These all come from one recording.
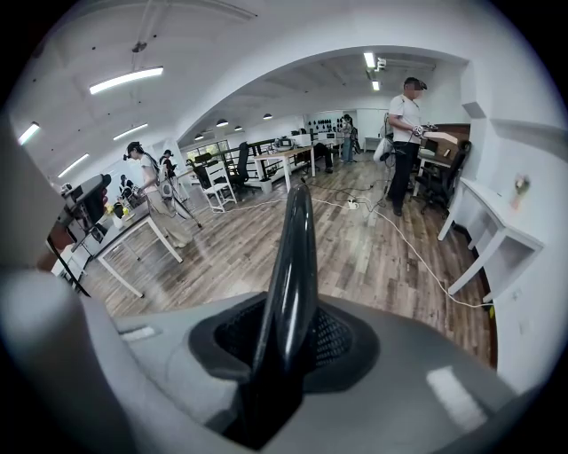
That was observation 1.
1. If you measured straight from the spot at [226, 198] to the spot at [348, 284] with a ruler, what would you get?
2.83 m
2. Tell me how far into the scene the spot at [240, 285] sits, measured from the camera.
1.14 m
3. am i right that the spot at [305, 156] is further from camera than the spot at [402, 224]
Yes
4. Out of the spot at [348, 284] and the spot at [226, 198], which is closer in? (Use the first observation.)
The spot at [348, 284]
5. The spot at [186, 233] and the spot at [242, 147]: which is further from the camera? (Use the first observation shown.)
The spot at [242, 147]
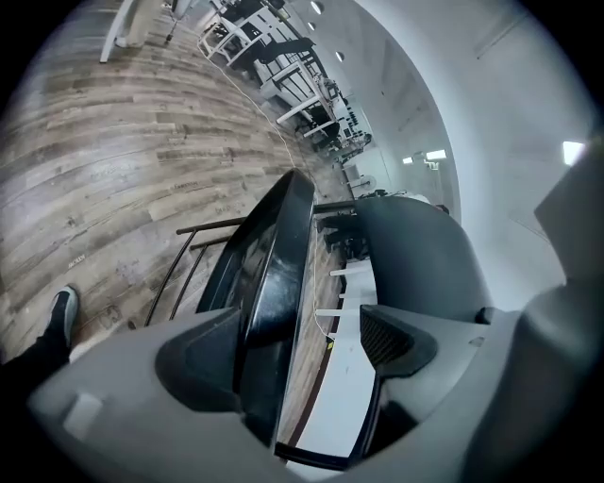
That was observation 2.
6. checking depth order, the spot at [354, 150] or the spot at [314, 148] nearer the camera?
The spot at [314, 148]
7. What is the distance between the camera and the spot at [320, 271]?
1.91 m
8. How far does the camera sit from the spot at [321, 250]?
2.11 m
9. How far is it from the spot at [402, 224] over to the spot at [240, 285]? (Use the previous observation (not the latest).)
2.02 m
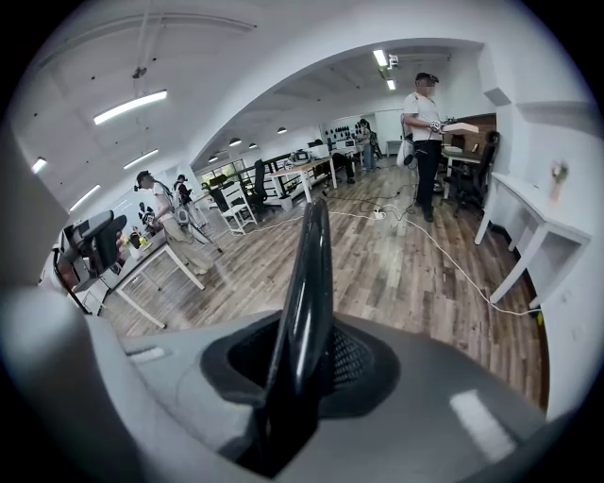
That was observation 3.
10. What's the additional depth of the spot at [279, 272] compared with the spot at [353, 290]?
0.39 m
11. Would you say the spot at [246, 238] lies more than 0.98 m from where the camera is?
Yes
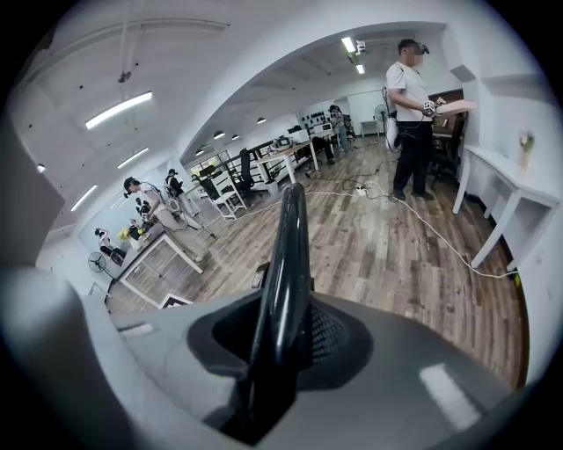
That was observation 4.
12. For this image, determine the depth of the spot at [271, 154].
2.38 m
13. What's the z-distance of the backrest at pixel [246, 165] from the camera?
2.71 m
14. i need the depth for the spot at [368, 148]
3.65 m
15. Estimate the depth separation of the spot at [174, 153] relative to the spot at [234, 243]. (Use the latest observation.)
2.74 m
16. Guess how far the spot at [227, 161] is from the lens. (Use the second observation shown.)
0.93 m
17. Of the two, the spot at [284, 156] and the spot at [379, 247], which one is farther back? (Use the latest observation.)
The spot at [284, 156]
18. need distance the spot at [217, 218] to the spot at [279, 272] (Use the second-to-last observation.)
3.64 m
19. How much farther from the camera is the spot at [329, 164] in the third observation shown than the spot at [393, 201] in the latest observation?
2.12 m
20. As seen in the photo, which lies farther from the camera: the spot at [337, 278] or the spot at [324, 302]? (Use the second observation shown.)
The spot at [337, 278]
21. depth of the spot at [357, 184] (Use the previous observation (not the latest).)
3.19 m
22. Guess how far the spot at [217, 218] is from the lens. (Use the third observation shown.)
4.00 m
